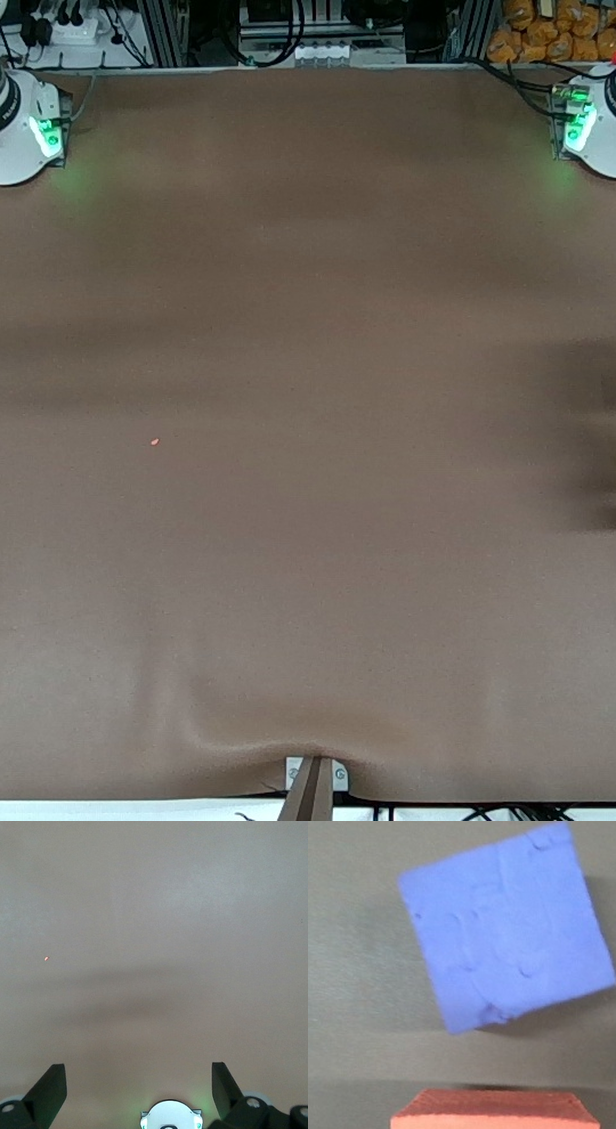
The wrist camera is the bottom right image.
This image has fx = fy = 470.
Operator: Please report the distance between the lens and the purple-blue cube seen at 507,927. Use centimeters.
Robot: About 16.0 cm from the camera.
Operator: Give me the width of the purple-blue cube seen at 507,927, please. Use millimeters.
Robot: Roughly 59 mm.
